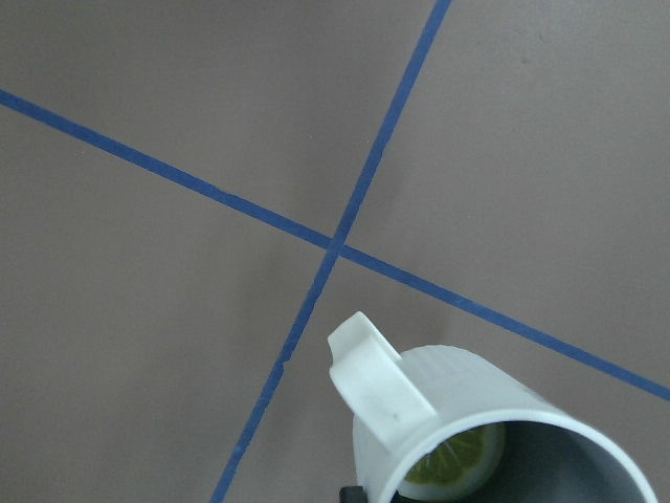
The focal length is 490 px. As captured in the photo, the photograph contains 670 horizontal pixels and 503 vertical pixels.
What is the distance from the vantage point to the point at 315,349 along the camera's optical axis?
0.388m

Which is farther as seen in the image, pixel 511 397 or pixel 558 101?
pixel 558 101

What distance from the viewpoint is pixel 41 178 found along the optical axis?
0.357 meters

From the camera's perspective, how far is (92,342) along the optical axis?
377 mm

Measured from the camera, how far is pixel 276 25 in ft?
1.153

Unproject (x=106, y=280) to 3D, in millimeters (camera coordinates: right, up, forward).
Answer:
(-174, -20, 371)

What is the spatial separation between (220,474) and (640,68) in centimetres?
46.0

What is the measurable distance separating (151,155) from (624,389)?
0.425 meters

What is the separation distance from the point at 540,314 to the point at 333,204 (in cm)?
19.0

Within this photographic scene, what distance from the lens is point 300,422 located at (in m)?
0.396

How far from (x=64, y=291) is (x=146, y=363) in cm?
8.2

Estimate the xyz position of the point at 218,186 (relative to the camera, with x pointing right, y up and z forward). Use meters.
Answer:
(-0.088, 0.051, 0.366)

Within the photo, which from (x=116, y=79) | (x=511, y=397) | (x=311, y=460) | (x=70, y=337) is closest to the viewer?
(x=511, y=397)

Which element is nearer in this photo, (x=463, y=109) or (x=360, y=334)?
(x=360, y=334)

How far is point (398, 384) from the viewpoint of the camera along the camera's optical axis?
14.8 cm

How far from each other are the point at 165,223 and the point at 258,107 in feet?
0.364

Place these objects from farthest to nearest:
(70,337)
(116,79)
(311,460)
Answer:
(311,460), (70,337), (116,79)

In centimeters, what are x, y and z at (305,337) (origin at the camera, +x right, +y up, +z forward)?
(-2.4, -6.6, 38.6)

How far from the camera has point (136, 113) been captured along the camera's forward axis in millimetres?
355

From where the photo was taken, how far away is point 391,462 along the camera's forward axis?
0.141m

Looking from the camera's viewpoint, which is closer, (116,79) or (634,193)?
(116,79)

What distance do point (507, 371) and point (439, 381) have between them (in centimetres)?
25.2

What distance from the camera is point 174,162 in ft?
1.185
